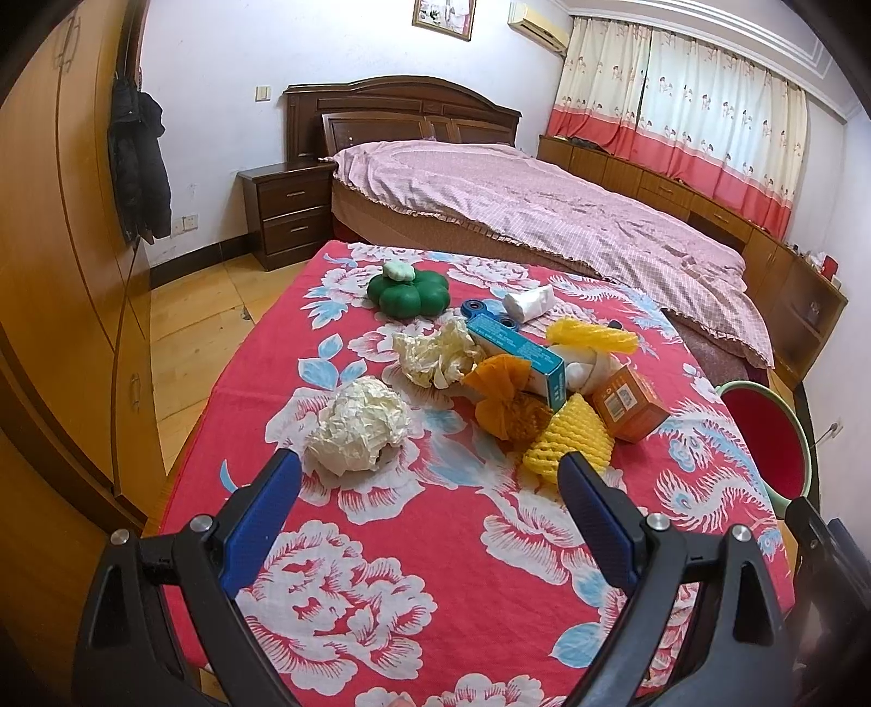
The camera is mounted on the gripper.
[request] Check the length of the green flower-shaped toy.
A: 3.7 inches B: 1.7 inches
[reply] A
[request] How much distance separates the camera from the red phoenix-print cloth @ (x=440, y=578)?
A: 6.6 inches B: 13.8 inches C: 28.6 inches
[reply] A
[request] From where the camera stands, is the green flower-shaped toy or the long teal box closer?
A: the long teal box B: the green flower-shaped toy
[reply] A
